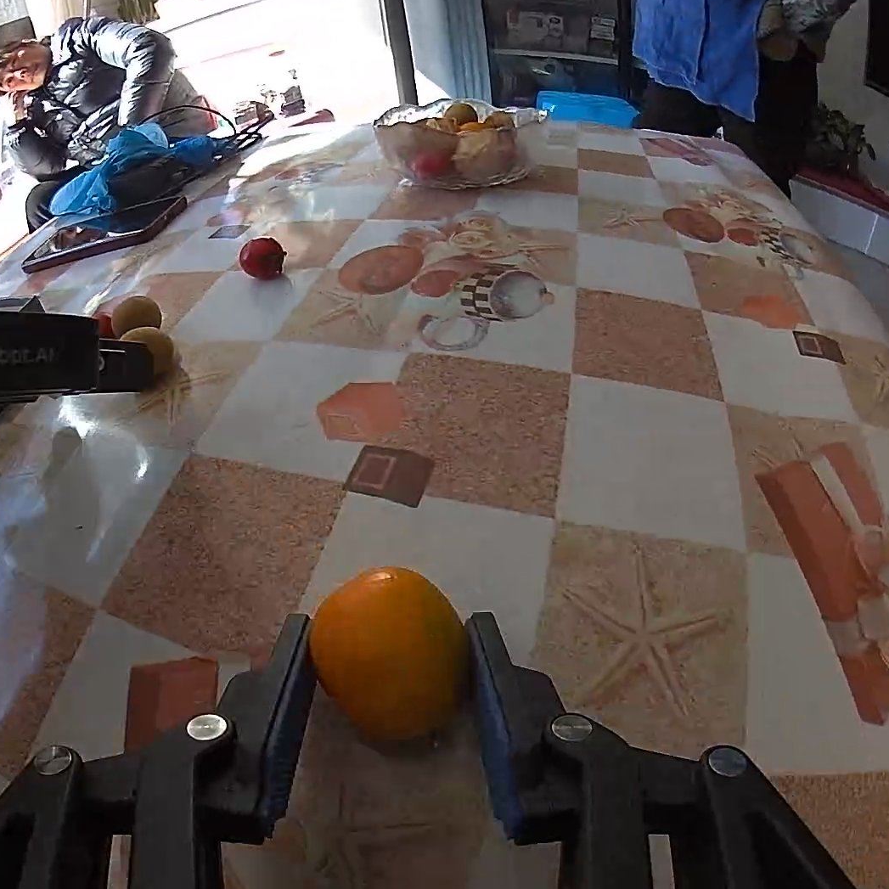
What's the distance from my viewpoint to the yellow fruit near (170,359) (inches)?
Its depth is about 8.3 inches.
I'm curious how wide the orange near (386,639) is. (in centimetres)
Close to 3.1 centimetres.
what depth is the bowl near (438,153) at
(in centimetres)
Depth: 28.2 centimetres.
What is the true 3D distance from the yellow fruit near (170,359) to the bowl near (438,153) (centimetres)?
Approximately 21.5 centimetres.
